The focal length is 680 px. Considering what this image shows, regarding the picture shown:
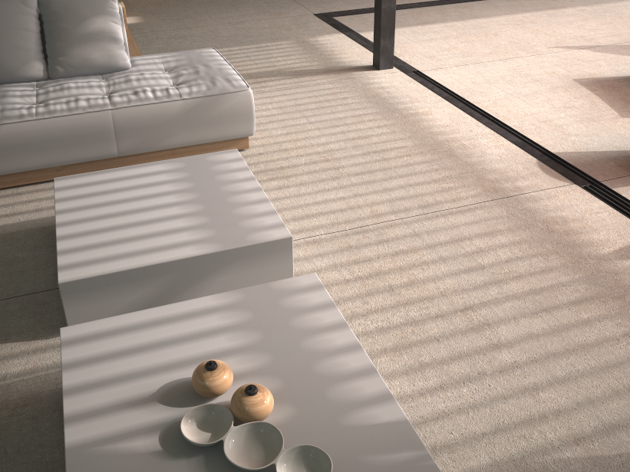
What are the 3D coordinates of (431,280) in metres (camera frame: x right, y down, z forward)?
(0.49, 0.18, 2.88)

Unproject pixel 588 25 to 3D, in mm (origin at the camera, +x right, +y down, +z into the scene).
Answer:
(2564, -1970, 6292)

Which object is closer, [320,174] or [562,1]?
[320,174]

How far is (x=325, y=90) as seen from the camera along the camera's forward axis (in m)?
4.84

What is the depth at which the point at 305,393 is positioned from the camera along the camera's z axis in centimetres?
200

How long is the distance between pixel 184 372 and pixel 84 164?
1999 millimetres

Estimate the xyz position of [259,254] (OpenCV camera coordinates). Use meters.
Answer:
(-0.22, 0.07, 2.70)

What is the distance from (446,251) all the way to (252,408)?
1473 millimetres

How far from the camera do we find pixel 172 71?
4.07 meters

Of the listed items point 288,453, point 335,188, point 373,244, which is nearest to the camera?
point 288,453

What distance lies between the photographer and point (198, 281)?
2666 mm

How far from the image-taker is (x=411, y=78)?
16.5ft

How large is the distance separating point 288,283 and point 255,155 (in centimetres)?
164

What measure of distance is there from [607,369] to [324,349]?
1.02 m

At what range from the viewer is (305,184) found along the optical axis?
11.9 feet

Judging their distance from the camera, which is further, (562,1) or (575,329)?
(562,1)

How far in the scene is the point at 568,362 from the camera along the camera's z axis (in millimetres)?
2465

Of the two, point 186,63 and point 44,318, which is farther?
point 186,63

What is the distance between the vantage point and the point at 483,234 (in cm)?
318

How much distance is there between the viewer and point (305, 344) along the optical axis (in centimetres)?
218

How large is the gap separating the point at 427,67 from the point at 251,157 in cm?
210

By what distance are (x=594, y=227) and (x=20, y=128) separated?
9.45 feet

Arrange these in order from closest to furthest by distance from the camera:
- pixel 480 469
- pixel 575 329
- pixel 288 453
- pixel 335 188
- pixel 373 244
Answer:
pixel 288 453 < pixel 480 469 < pixel 575 329 < pixel 373 244 < pixel 335 188
